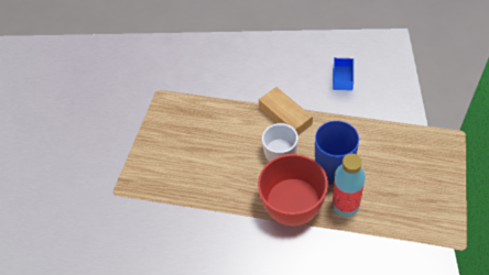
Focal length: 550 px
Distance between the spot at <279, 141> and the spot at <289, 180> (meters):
0.092 m
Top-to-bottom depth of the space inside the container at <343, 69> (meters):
0.024 m
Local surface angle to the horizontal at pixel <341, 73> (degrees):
0°
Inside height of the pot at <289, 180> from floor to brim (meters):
0.062 m
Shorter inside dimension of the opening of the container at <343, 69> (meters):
0.038 m
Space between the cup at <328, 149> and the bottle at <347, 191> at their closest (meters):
0.011 m
